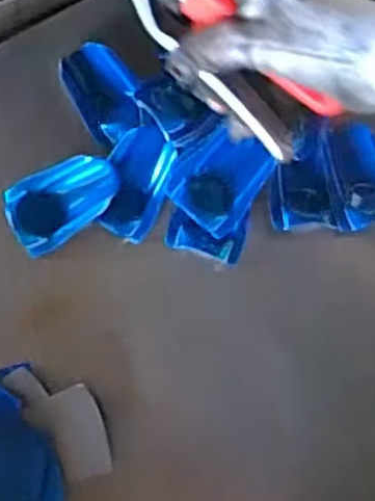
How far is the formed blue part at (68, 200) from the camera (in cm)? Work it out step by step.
Edges: (10, 229), (118, 175)
Actual size ≈ 7.0 cm
Size in the image = √((118 − 10)² + (229 − 175)²) = 121 px
Focal length ≈ 730 px
Depth = focal length × actual size ÷ size in the image = 730 × 7.0 ÷ 121 = 42.2 cm
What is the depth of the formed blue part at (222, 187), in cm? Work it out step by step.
Edges: (252, 138), (191, 220)
Actual size ≈ 5.7 cm
Size in the image = √((252 − 191)² + (220 − 138)²) = 102 px
Depth = focal length × actual size ÷ size in the image = 730 × 5.7 ÷ 102 = 40.8 cm
